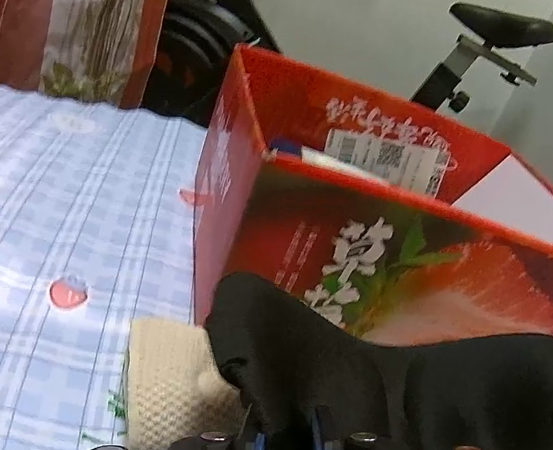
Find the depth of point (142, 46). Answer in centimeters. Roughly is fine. approx. 93 cm
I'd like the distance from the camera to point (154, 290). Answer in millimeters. approx. 300 mm
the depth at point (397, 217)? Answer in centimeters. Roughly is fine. approx. 23 cm
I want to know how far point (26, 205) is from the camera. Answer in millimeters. approx. 329 mm
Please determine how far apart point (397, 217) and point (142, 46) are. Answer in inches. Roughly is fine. approx. 34 in
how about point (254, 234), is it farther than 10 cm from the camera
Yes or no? yes
